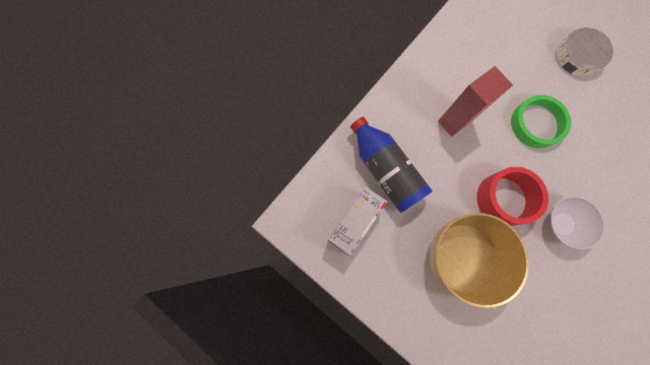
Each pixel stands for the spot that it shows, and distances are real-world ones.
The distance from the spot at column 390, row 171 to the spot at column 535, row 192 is 10 in.
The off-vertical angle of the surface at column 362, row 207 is 90 degrees.
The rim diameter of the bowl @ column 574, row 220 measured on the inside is 3 in.
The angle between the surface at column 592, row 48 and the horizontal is 0 degrees.
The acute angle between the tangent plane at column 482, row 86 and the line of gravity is 90 degrees.
